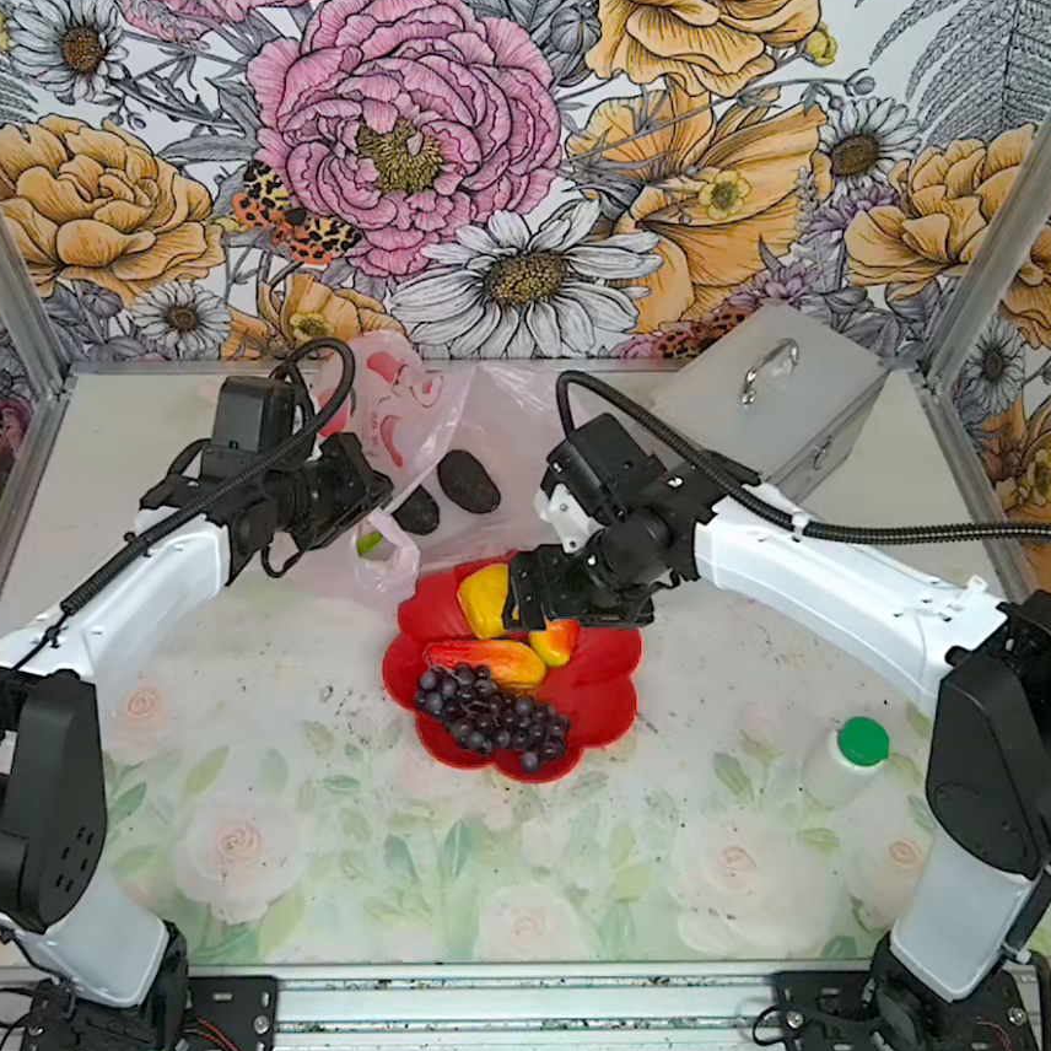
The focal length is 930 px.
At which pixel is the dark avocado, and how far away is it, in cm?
(461, 474), 108.5 cm
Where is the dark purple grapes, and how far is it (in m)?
(479, 713), 0.873 m
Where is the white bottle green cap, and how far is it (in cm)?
(837, 774), 81.9 cm
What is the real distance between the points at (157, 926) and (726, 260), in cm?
94.1
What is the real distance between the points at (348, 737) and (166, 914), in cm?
21.6
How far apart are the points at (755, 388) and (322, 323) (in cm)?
57.0
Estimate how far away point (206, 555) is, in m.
0.623
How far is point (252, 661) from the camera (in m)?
0.973
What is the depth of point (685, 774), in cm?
89.4
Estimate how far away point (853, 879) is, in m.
0.824
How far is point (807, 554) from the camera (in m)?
0.565
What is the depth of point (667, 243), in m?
1.148
